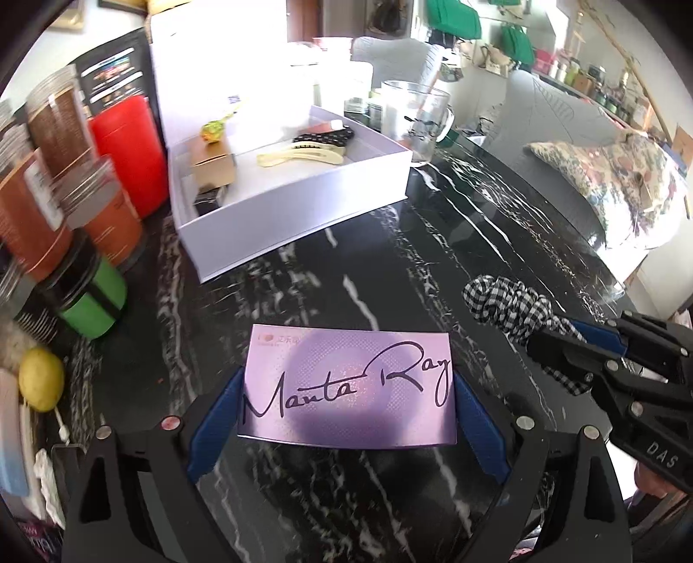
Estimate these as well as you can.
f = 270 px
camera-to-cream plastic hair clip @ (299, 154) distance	30.9 centimeters
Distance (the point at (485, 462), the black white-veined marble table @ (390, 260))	17.6 centimeters
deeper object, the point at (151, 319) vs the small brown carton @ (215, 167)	the small brown carton @ (215, 167)
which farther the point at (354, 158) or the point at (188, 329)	the point at (354, 158)
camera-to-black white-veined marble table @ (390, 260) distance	22.1 centimeters
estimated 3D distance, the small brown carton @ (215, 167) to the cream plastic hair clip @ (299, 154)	12.4 centimeters
